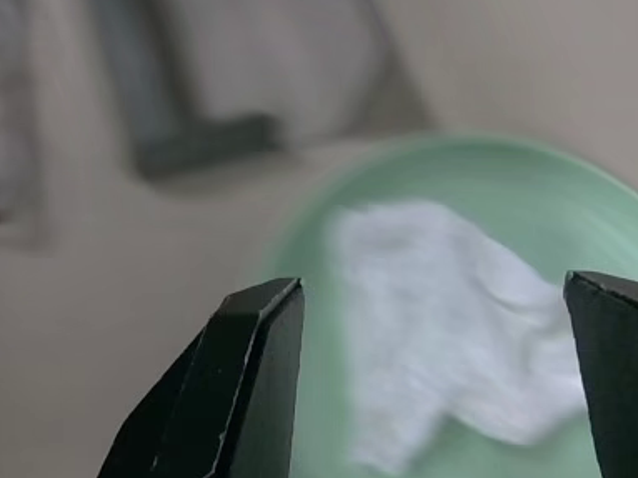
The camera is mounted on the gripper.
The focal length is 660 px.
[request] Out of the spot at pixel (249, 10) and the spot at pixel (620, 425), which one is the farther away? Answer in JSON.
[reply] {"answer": "spot at pixel (249, 10)"}
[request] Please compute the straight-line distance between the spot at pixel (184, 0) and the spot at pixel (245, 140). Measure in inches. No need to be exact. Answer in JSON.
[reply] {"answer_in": 3}
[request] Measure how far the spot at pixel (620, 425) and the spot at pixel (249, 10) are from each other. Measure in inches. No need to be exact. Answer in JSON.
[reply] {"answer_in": 9}
